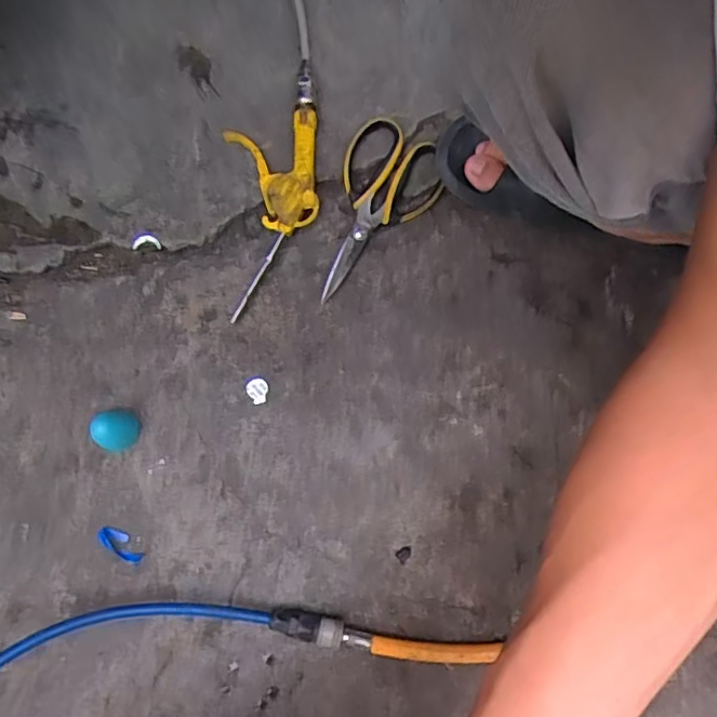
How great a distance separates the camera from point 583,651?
0.284 meters

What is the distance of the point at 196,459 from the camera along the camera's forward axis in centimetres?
59.6

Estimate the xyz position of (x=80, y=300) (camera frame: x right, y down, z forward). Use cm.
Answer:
(-28.5, -6.0, 62.9)

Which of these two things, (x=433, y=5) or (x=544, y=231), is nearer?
(x=433, y=5)

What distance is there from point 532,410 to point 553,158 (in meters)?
0.359

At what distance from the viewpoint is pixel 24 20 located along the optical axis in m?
0.705

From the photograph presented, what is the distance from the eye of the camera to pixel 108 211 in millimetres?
650

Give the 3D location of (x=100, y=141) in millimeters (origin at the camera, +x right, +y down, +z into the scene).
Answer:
(-282, -237, 670)

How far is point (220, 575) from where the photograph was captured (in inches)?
22.60

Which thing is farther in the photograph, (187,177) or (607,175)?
(187,177)

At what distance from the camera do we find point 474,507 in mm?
575

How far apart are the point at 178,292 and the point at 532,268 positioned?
358 millimetres

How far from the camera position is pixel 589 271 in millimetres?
602

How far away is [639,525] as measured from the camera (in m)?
0.288

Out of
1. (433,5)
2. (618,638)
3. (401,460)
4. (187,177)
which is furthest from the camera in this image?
(187,177)

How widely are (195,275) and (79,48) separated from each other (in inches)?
12.20

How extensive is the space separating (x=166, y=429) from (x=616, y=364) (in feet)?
1.454

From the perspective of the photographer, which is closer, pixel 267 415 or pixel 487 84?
pixel 487 84

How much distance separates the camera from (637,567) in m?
0.284

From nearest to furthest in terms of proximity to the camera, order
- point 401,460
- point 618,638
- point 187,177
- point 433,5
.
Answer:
1. point 433,5
2. point 618,638
3. point 401,460
4. point 187,177

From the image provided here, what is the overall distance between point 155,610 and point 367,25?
0.601 meters

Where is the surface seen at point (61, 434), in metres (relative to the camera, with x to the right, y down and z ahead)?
(-0.294, 0.075, 0.604)

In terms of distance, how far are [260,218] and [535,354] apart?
1.010 ft
